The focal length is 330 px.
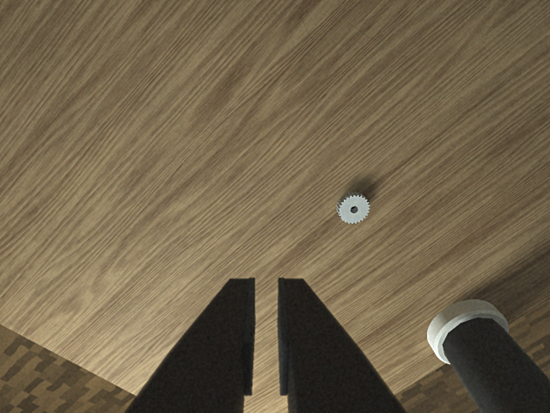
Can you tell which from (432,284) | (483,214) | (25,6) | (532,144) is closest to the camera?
(25,6)

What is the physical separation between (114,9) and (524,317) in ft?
7.015

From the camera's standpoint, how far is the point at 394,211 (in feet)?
1.095

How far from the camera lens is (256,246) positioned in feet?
1.116

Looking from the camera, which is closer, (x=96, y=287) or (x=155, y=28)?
(x=155, y=28)

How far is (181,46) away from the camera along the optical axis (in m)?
0.258

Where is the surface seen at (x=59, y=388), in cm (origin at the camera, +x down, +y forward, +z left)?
(91.8, 168.3, 108.8)

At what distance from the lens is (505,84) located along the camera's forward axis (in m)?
0.288

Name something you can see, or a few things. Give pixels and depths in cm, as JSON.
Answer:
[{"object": "gear", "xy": [357, 211], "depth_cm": 32.1}]

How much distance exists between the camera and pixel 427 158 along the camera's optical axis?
312 mm

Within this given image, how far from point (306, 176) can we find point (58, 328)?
0.318m

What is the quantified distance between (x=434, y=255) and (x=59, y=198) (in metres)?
0.378

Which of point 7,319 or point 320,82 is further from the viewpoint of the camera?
point 7,319

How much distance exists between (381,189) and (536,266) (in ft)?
0.715

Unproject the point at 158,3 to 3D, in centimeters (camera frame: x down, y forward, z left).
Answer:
(-14.9, 24.4, 8.5)

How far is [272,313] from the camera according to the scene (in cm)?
38.0

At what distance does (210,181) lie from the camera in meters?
0.307

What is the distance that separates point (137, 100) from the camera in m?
0.272
